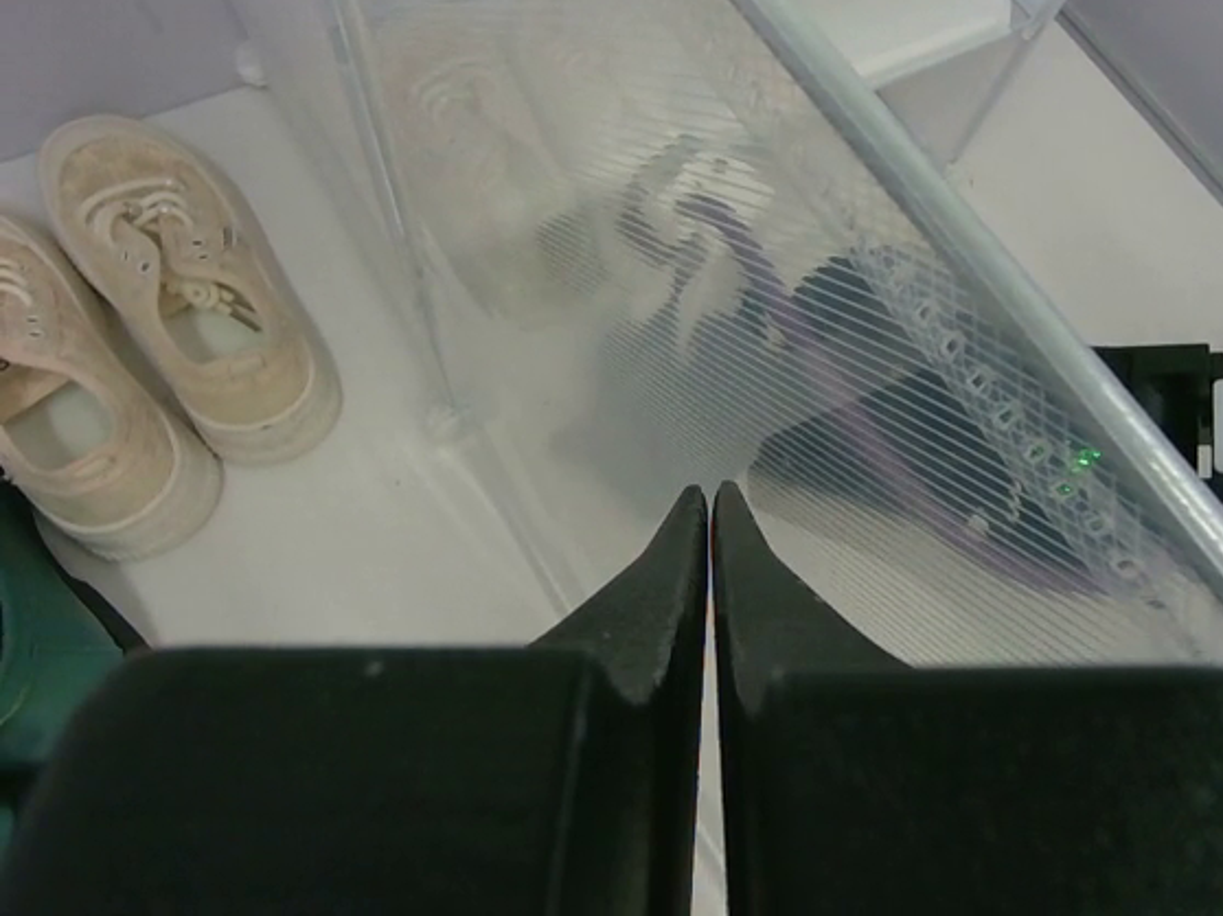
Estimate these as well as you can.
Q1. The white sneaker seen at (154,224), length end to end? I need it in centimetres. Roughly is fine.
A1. 25 centimetres, roughly.

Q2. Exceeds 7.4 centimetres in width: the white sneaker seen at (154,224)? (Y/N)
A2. Y

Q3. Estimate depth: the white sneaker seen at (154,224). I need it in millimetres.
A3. Around 481 millimetres.

